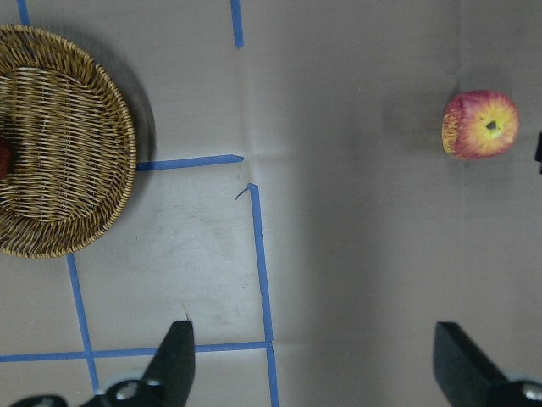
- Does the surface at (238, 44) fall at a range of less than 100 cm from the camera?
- Yes
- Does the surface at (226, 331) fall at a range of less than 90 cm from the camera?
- Yes
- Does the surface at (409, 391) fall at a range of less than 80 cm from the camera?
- Yes
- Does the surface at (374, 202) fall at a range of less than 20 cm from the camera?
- No
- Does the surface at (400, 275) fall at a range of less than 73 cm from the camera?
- Yes
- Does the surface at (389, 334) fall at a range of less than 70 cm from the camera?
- Yes
